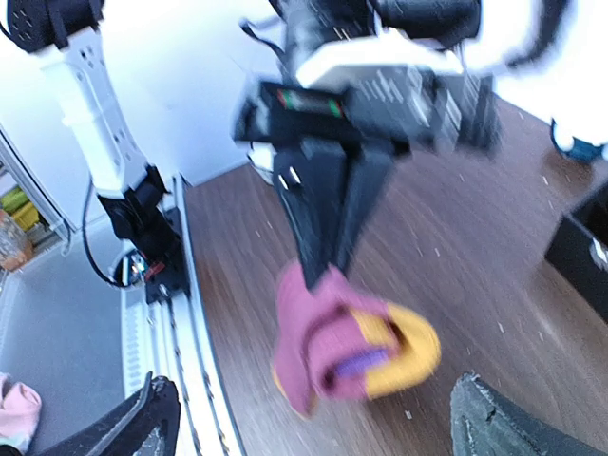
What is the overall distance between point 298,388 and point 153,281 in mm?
331

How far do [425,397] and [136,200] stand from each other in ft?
1.279

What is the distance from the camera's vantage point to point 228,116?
0.597 m

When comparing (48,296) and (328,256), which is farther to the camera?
(48,296)

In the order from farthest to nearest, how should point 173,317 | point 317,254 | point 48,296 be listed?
1. point 48,296
2. point 173,317
3. point 317,254

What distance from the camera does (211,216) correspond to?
51.5cm

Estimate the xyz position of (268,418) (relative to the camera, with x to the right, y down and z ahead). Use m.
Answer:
(-0.040, 0.189, 0.277)

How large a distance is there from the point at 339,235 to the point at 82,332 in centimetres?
45.4

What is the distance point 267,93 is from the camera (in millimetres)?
134

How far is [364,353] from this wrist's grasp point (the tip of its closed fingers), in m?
0.033

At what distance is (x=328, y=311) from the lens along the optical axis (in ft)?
0.451

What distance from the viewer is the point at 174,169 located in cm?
62.1

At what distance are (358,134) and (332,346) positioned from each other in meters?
0.096

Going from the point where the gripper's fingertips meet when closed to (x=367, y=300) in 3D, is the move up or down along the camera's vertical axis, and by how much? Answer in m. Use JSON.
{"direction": "up", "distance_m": 0.022}

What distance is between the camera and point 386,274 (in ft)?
1.202

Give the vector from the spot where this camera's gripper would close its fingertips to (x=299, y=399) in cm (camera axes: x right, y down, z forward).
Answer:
(-0.7, 5.3, 8.8)

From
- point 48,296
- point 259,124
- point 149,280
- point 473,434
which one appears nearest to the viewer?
point 473,434

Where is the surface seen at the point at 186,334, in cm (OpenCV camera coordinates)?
(-15.0, 13.4, 36.3)

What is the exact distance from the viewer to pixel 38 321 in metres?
0.422

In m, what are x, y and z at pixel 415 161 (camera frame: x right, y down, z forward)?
(0.174, -0.105, 0.499)

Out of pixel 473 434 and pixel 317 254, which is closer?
pixel 473 434

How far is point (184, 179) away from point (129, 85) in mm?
231

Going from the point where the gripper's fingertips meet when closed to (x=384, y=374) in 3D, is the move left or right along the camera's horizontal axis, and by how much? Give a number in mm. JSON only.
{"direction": "right", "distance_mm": 28}

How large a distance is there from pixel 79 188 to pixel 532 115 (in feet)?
3.119

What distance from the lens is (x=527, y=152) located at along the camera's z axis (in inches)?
18.08

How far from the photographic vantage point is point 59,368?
348 mm

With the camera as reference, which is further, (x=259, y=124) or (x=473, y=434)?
(x=259, y=124)
